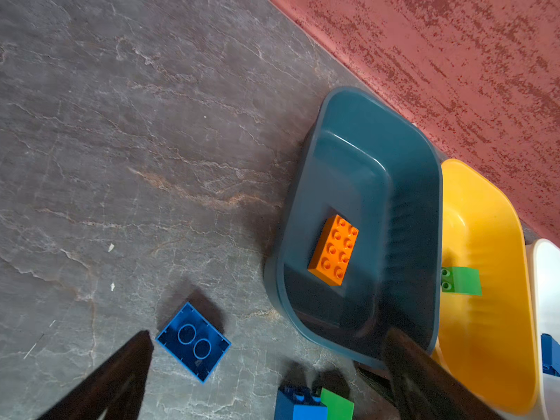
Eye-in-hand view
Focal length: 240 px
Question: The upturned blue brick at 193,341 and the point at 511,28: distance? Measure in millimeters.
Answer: around 469 mm

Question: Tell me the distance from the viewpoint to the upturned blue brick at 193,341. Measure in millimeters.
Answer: around 181 mm

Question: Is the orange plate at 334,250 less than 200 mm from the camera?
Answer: no

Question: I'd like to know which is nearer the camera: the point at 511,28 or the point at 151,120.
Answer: the point at 151,120

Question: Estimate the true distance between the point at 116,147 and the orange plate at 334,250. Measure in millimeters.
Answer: around 228 mm

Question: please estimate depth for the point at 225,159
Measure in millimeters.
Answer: around 249 mm

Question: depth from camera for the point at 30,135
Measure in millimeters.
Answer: around 181 mm

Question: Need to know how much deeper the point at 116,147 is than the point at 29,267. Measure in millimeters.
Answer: around 44 mm

